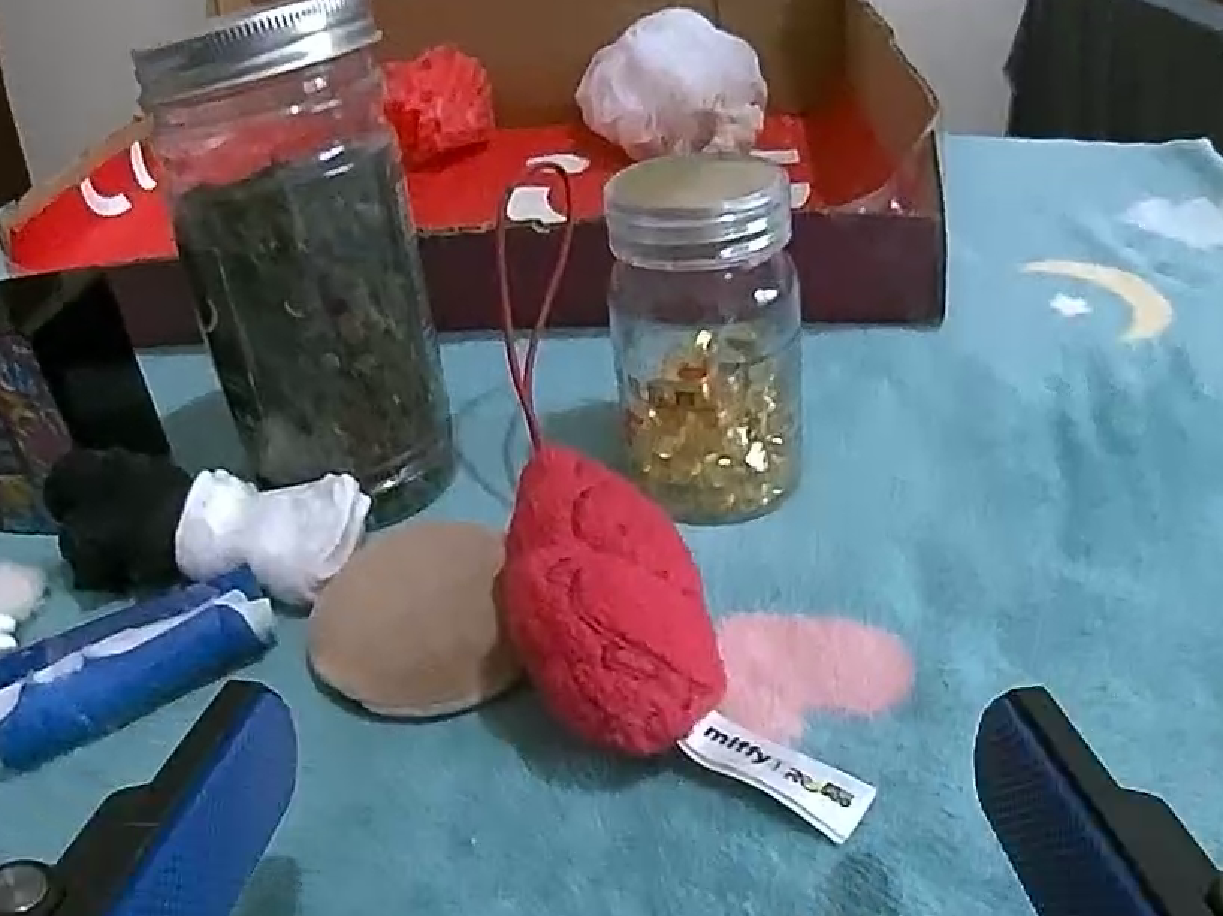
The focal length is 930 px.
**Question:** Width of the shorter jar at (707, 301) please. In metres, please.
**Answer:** 0.043 m

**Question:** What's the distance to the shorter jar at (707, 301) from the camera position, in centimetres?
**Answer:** 18.9 cm

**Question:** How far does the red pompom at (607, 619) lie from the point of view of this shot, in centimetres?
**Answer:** 14.9 cm

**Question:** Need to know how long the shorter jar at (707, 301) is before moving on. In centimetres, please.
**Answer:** 8.4 cm

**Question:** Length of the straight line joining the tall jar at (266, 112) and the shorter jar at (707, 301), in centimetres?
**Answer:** 9.9 cm

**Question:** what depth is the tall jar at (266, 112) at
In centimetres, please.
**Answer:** 16.8 cm

